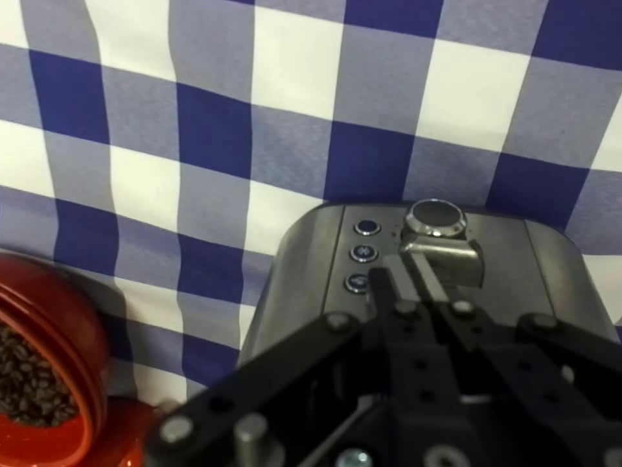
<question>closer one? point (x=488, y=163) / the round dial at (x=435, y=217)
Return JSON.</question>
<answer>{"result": "round dial at (x=435, y=217)"}</answer>
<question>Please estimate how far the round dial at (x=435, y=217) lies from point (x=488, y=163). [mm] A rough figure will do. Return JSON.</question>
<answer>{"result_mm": 71}</answer>
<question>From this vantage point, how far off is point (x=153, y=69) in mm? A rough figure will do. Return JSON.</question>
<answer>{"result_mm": 248}</answer>
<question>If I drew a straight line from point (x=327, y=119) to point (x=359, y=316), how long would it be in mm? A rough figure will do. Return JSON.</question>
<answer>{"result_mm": 118}</answer>
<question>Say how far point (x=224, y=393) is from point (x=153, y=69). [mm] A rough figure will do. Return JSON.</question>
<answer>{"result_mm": 204}</answer>
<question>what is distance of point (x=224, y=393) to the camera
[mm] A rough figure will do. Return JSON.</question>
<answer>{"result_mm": 94}</answer>
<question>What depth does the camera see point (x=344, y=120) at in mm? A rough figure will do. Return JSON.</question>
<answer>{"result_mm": 241}</answer>
